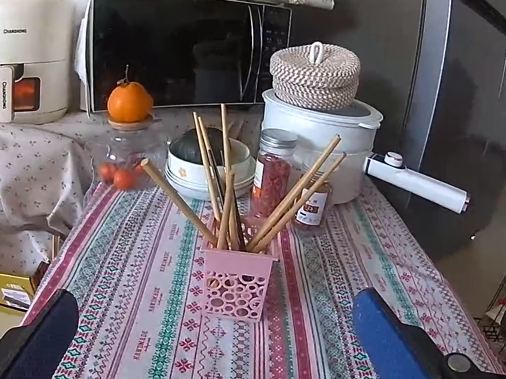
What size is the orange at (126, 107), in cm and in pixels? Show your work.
Real size ≈ 7.6 cm
Edge pixels: (120, 122), (139, 83)
Apparent size = √((139 - 120)² + (122 - 83)²) = 43 px
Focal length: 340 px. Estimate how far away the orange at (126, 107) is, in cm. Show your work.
Distance from the camera = focal length · real size / apparent size = 340 · 7.6 / 43 = 60.1 cm
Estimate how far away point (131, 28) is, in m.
0.598
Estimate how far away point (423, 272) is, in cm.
46.5
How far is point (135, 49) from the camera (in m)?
0.625
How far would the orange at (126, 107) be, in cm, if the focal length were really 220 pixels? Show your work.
Distance from the camera = focal length · real size / apparent size = 220 · 7.6 / 43 = 38.9 cm
